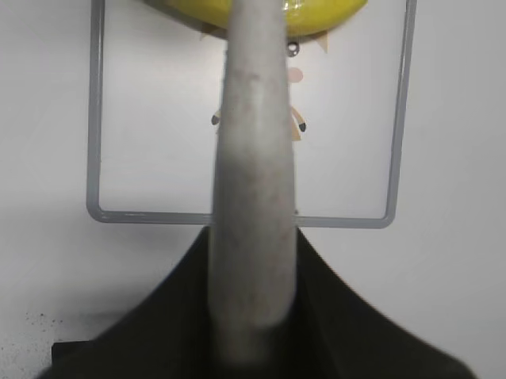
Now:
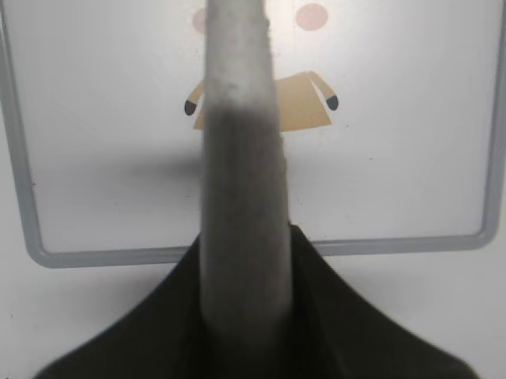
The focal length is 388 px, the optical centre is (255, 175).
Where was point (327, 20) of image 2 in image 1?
[302, 77]
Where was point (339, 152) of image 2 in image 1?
[304, 158]
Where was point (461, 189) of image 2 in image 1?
[373, 187]
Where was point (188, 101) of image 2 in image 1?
[214, 116]
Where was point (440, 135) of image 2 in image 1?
[362, 153]
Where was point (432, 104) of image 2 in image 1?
[359, 134]
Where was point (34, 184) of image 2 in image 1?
[100, 160]
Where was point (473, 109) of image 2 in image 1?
[381, 140]
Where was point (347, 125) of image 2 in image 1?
[310, 142]
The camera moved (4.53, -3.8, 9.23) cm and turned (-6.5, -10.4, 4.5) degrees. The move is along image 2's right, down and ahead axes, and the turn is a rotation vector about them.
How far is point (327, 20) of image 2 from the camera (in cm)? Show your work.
Same point in image 1: (302, 77)
Lens distortion: small
Corrected for the turn = (302, 77) rotated by (6.5, 10.4, -4.5) degrees = (369, 17)
Disparity in x = 369 - 327 = 42 px
Pixels from centre = 369 - 255 = 114 px
Depth = (focal length * move right - pixels from centre * move ahead) / disparity = (388 * 4.53 - 114 * 9.23) / 42 = (1757.64 - 1052.22) / 42 = 705.42 / 42 = 16.8 cm
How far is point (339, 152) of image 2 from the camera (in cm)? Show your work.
Same point in image 1: (304, 158)
Lens distortion: small
Corrected for the turn = (304, 158) rotated by (6.5, 10.4, -4.5) degrees = (376, 105)
Disparity in y = 105 - 152 = -47 px
Pixels from centre = 105 - 175 = -70 px
Depth = (focal length * move down - pixels from centre * move ahead) / disparity = (388 * (-3.8) - (-70) * 9.23) / (-47) = (-1474.4 - (-646.1)) / (-47) = -828.3 / (-47) = 17.6 cm
